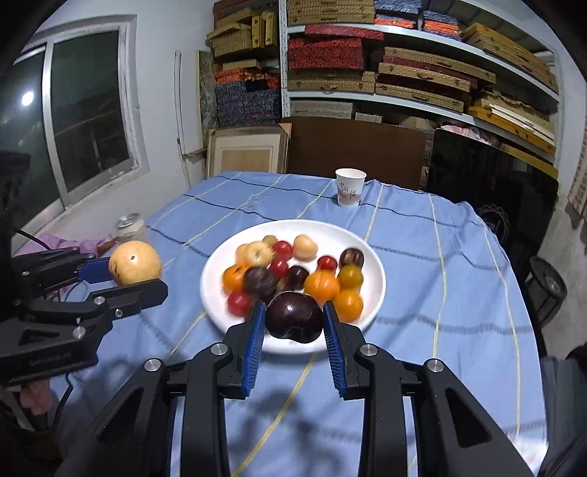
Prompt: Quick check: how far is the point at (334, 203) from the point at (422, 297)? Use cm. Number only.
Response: 33.5

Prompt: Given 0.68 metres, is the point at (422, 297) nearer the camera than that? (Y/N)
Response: Y

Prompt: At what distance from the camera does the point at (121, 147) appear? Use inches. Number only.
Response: 39.4

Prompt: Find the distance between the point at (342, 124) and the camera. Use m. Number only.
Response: 1.175

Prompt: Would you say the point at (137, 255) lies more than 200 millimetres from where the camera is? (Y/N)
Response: N

